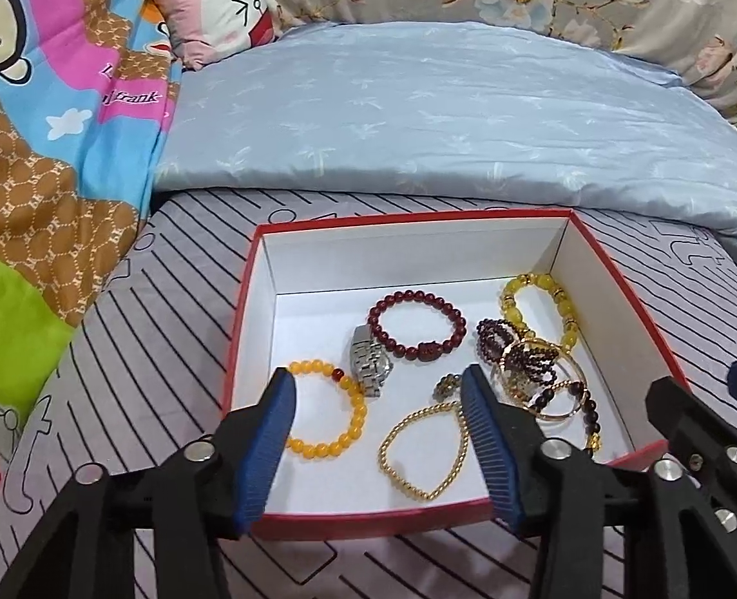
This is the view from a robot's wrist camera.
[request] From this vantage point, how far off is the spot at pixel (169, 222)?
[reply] Approximately 14.4 inches.
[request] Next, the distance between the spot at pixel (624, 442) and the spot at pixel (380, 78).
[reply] That's roughly 23.6 inches.
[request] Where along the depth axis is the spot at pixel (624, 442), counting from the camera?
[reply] The camera is 7.9 inches from the spot at pixel (624, 442).
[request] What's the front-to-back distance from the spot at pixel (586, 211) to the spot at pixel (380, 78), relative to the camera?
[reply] Depth difference is 7.9 inches.
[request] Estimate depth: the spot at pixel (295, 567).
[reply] I'd say 6.5 inches.
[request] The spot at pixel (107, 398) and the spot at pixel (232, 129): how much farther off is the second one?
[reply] The gap is 8.2 inches.
